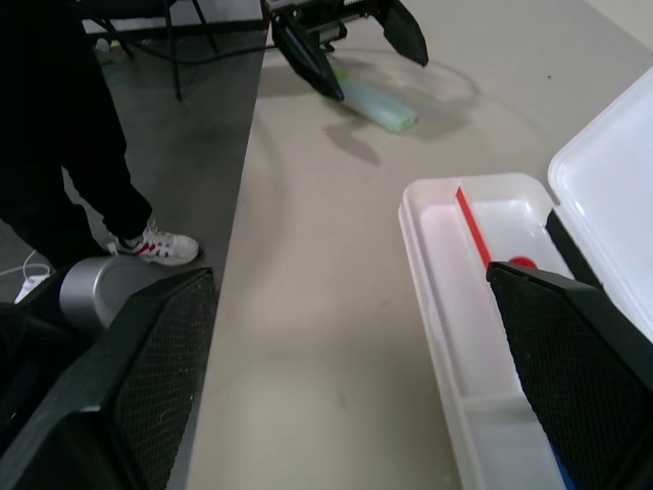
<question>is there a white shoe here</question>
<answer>yes</answer>
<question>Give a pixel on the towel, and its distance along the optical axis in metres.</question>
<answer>can't see any towel</answer>
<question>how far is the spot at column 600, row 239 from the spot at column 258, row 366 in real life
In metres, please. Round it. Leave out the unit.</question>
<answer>0.20</answer>
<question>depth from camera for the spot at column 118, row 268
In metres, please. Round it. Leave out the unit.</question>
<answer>0.38</answer>
